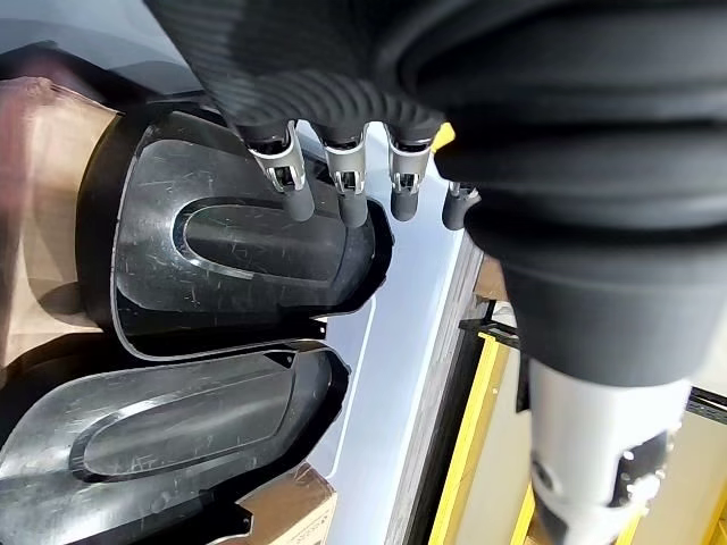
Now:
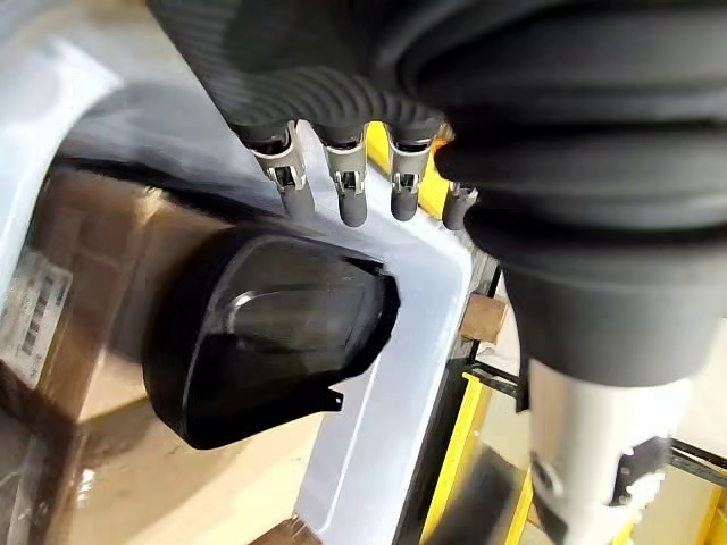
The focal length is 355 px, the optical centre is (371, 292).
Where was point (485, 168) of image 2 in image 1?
on the gripper
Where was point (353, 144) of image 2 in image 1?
on the gripper
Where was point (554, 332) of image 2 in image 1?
on the gripper
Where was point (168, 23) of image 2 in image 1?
on the gripper
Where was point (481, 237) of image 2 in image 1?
on the gripper
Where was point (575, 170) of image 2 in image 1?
on the gripper
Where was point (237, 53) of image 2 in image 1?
on the gripper
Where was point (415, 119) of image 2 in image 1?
on the gripper
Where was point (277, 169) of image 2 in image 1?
on the gripper
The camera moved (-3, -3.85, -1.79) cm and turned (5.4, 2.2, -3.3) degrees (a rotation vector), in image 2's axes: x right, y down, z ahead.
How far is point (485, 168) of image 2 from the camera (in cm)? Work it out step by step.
Match in image 1: it moves with the camera, so can't triangulate
Depth ≈ 5.7 cm
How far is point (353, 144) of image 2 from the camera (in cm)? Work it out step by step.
Match in image 1: it moves with the camera, so can't triangulate
Depth ≈ 13.2 cm
